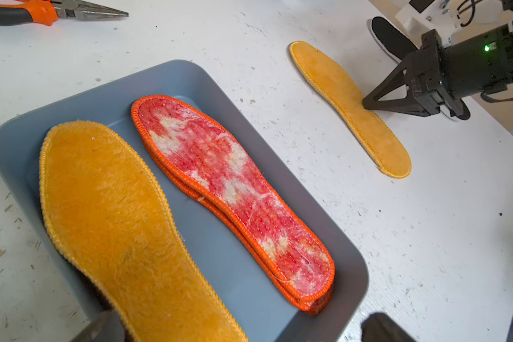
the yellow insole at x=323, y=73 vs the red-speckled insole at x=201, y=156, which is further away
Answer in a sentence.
Depth comparison of the yellow insole at x=323, y=73 and the red-speckled insole at x=201, y=156: the farther is the yellow insole.

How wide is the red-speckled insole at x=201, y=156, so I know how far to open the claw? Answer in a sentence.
For the red-speckled insole at x=201, y=156, the width is 0.057 m.

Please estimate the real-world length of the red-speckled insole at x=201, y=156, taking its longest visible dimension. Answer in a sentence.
The longest side of the red-speckled insole at x=201, y=156 is approximately 0.242 m.

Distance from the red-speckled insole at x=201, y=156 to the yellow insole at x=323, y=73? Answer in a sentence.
A straight line from the yellow insole at x=323, y=73 to the red-speckled insole at x=201, y=156 would be 0.243 m long.

